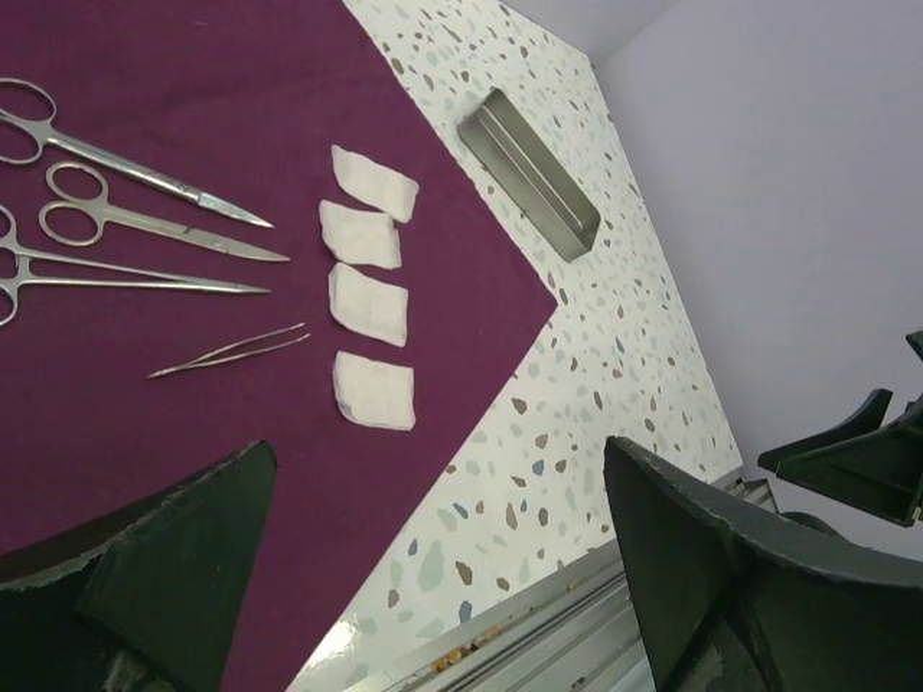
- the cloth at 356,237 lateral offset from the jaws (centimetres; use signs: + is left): 8
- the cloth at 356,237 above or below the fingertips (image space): above
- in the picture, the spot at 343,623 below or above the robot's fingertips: below
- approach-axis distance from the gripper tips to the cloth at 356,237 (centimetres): 27
